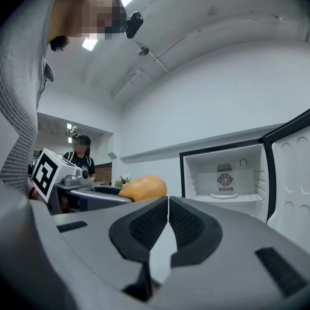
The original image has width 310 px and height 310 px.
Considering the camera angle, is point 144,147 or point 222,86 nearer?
point 222,86

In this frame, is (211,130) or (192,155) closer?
(192,155)

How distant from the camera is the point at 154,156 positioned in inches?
62.62

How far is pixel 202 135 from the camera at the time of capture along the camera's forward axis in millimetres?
981

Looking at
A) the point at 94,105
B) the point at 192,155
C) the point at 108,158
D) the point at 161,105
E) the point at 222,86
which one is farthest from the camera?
the point at 108,158

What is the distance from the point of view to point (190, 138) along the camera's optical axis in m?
1.083

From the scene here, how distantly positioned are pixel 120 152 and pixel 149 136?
1.059 m

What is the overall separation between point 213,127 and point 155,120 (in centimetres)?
96.9

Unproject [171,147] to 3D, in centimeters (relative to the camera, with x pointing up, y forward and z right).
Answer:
(11.1, 131.8, 24.3)

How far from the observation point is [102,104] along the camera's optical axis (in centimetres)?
209.3

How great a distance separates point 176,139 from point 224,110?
698mm

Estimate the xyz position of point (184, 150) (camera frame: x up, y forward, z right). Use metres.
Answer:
(0.062, 1.210, 0.411)

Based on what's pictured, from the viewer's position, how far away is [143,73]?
1.570m

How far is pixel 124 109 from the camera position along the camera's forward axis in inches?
100.80

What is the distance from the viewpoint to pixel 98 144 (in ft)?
11.847

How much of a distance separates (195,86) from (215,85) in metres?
0.312

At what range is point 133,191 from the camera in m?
0.133
